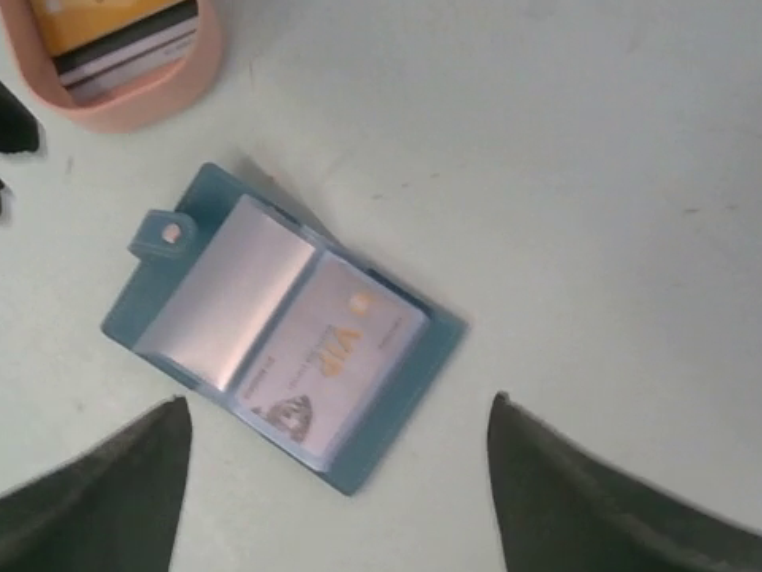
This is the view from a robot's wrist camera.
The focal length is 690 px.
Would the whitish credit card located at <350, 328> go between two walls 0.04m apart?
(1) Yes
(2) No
2

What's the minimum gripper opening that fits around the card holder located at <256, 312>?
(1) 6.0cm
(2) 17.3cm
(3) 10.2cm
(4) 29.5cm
3

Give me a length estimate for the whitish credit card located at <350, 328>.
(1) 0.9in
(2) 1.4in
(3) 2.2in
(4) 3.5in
4

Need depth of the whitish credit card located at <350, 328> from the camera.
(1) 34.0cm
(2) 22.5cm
1

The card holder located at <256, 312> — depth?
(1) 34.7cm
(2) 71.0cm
1

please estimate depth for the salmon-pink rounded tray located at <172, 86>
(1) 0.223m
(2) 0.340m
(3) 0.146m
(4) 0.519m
2

